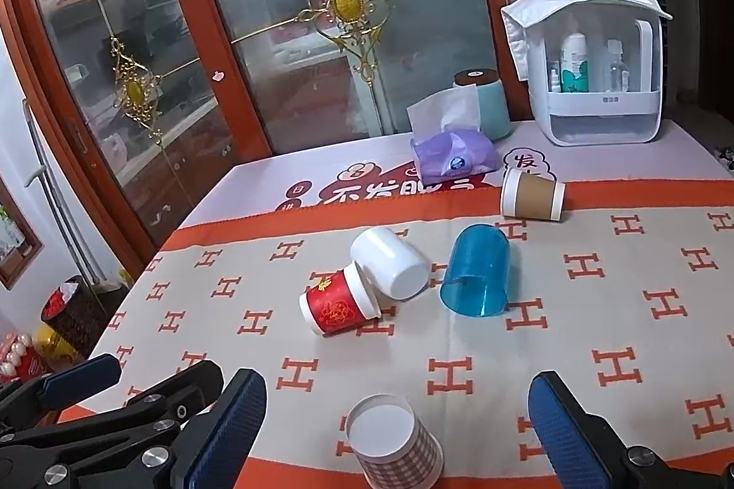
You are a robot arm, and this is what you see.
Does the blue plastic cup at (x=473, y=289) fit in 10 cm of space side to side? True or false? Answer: true
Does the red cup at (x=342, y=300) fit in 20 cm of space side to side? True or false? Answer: true
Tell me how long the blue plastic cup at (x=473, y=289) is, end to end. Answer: about 11.1 cm
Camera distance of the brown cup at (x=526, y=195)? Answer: about 51.4 cm
